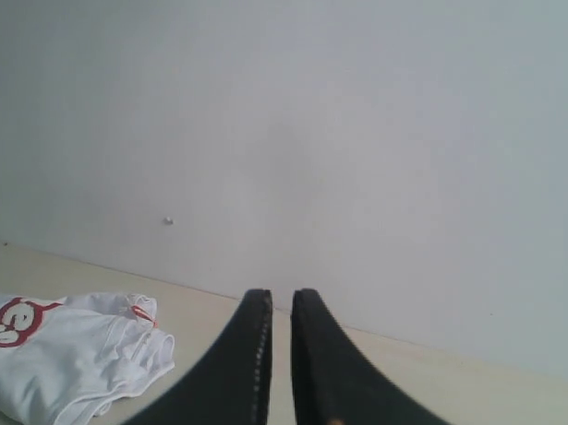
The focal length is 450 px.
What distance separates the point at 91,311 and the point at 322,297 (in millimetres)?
360

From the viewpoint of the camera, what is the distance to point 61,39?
0.777 meters

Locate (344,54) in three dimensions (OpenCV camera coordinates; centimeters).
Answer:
(8.4, -22.1, 63.2)

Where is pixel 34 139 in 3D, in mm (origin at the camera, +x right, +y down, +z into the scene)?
(-473, -139, 864)

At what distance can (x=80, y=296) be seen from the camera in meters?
0.726

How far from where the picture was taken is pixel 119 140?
2.632ft

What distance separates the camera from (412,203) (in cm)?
66.5

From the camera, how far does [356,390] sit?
7.4 cm

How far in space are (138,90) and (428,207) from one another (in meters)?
0.502

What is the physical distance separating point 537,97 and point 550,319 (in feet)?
1.018

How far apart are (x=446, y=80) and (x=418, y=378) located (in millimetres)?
413

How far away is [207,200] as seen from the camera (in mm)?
780

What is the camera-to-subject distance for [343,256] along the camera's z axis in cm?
72.7

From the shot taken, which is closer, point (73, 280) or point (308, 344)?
point (308, 344)

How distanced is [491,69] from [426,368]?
1.399 feet

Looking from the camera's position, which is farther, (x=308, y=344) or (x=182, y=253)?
(x=182, y=253)

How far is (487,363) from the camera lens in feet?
2.310

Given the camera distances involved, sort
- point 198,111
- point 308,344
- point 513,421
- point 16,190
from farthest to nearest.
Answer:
1. point 16,190
2. point 198,111
3. point 513,421
4. point 308,344

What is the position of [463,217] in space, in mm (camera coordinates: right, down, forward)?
(253, 6, 648)

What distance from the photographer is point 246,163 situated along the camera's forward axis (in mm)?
734

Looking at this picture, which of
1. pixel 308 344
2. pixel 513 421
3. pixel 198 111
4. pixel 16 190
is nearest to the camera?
pixel 308 344

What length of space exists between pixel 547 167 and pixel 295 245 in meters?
0.375
